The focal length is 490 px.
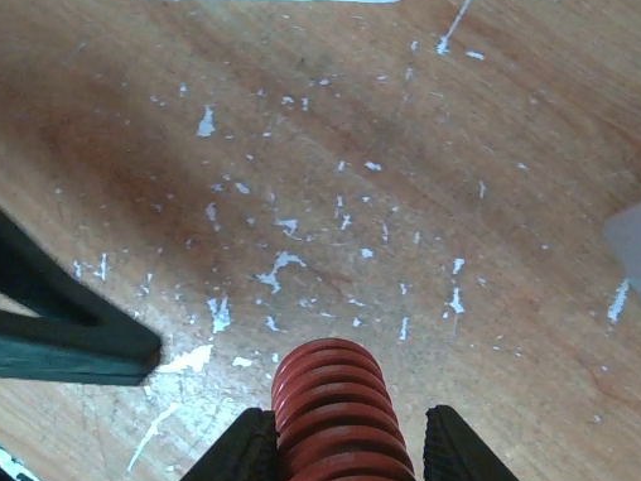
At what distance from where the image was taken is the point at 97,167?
299 millimetres

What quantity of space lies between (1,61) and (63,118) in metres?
0.053

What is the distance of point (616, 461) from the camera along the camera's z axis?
0.254 m

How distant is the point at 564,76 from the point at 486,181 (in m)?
0.073

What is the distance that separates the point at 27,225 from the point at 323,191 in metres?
0.180

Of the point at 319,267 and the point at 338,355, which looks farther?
the point at 319,267

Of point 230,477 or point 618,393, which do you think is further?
point 618,393

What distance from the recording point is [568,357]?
26.0cm

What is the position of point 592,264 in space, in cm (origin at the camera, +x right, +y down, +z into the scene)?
(15.0, 1.3, 26.2)

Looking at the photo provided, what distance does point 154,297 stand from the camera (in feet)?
0.953

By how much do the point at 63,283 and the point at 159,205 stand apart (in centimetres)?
17.5

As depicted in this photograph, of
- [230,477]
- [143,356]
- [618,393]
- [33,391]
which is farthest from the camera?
[33,391]

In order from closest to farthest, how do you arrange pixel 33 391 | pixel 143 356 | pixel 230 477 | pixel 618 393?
pixel 230 477
pixel 143 356
pixel 618 393
pixel 33 391

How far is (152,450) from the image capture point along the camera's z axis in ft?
0.938

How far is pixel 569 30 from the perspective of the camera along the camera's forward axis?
0.270 m

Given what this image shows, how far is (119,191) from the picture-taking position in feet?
0.974

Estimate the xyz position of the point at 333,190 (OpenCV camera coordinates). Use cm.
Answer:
(0.8, -2.9, 28.1)

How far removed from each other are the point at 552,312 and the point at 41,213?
0.303 m

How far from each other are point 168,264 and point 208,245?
2.7 centimetres

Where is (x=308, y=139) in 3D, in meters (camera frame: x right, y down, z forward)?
(-0.007, -0.058, 0.285)

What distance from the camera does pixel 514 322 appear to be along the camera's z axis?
0.265 metres

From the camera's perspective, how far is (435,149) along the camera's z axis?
0.904ft

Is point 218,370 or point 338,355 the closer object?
point 338,355
